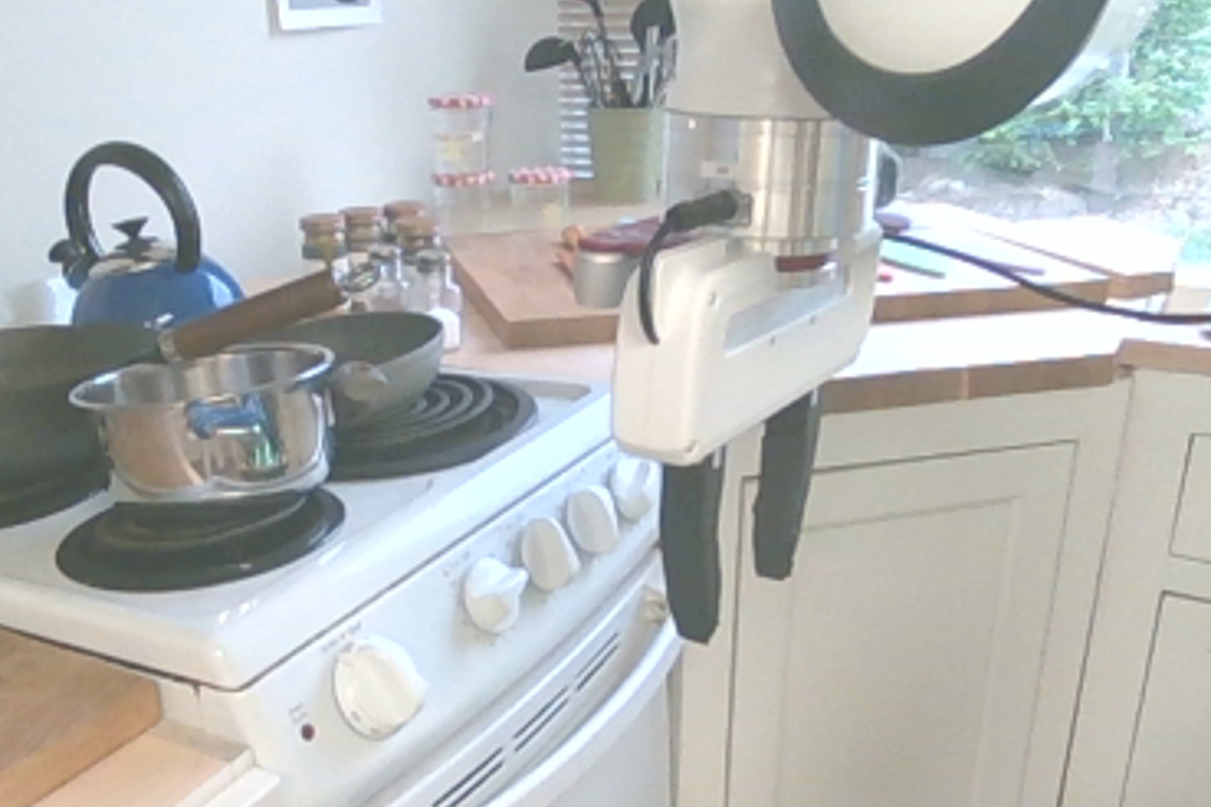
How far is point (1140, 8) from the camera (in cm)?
44.1
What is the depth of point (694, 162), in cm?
51.4
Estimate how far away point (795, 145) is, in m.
0.495
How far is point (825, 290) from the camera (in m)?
0.584
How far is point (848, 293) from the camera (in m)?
0.602
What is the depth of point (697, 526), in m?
0.547
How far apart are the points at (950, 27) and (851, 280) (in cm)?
24.0
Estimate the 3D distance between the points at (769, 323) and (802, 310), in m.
0.035
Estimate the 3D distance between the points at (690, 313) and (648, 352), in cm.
2.3
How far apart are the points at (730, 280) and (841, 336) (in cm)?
13.8
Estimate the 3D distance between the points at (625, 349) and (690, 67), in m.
0.118
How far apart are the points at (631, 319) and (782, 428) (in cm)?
15.7
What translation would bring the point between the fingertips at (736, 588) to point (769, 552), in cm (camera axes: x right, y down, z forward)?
2.2, -1.6, 2.9
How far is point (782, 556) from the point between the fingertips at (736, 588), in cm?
4.0
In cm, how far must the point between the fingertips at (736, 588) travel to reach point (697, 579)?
5.8
